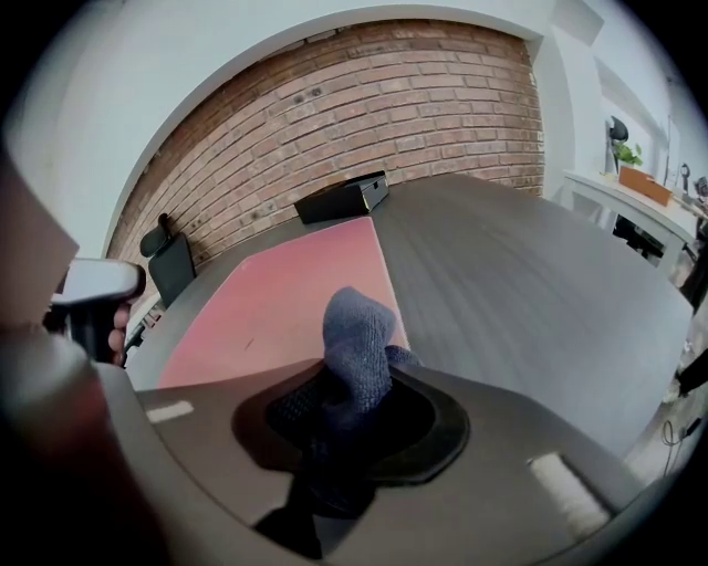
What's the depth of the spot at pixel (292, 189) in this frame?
The depth is 25.0 inches.
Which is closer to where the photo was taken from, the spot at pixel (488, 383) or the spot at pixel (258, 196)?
The closer one is the spot at pixel (488, 383).
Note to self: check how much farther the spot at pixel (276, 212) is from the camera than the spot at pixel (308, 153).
The gap is 5.4 inches.
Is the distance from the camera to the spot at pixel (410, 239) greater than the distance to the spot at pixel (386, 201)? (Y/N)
N
